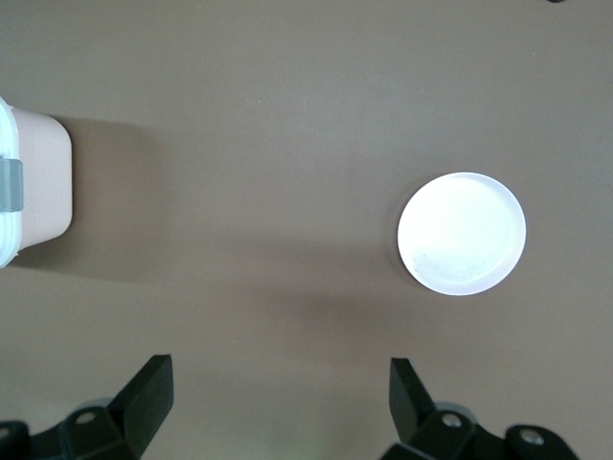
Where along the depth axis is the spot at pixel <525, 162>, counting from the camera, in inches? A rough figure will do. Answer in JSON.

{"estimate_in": 21}

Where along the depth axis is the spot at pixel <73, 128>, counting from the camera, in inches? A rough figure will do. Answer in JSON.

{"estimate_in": 23}

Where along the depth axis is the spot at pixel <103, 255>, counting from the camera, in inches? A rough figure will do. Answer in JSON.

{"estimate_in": 24}

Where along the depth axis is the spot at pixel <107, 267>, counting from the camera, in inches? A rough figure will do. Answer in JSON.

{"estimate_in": 24}

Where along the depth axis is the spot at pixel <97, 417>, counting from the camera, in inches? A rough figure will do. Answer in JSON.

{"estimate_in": 4}

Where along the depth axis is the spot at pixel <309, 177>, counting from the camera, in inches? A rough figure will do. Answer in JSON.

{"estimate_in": 22}

